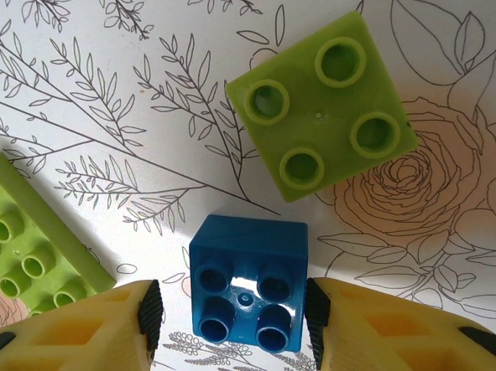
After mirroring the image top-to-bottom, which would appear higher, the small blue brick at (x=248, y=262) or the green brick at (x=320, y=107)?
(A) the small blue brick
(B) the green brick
A
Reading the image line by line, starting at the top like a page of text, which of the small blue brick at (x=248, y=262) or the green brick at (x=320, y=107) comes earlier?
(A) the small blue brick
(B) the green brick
B
